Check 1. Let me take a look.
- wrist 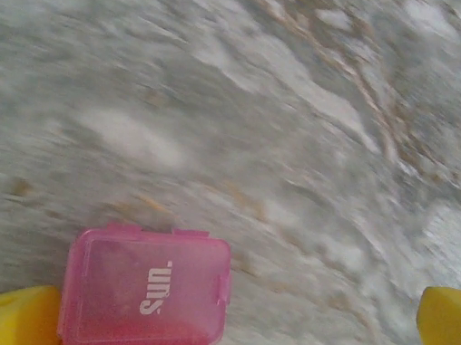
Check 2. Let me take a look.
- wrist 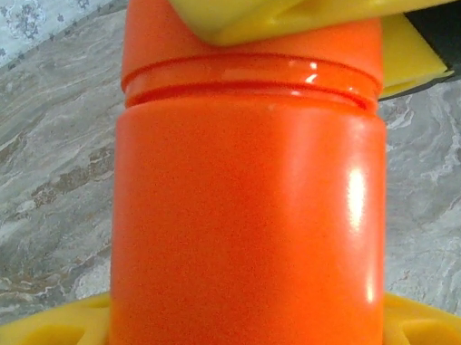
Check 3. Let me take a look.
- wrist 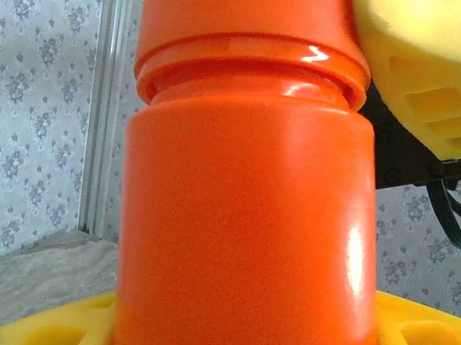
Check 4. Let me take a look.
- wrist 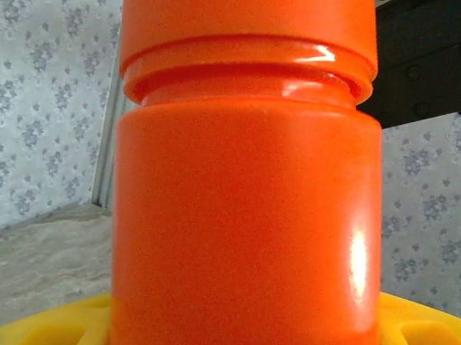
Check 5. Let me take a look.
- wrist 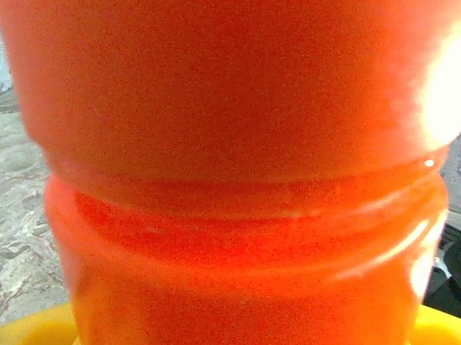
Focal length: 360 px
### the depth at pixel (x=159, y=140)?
about 4.4 cm

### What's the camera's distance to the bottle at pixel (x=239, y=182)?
about 4.5 cm

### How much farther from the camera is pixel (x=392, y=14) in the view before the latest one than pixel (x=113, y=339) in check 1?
6.8 cm

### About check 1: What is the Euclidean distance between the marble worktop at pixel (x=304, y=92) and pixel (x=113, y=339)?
about 10.5 cm

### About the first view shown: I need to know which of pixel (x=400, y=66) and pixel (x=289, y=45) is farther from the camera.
pixel (x=400, y=66)

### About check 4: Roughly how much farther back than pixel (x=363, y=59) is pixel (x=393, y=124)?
about 8.7 cm

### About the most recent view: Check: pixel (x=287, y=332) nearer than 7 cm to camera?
yes

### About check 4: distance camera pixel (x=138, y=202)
about 5.7 cm

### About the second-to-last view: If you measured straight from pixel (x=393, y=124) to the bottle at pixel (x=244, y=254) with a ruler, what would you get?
about 12.2 cm

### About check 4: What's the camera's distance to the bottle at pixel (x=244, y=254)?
about 5.1 cm

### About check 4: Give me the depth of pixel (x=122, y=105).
about 76.3 cm

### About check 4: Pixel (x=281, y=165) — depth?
about 5.1 cm

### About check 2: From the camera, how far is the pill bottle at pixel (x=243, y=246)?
about 5.2 cm

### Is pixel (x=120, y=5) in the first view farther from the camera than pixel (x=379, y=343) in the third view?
yes

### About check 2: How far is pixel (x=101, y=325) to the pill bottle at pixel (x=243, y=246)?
about 3.6 cm

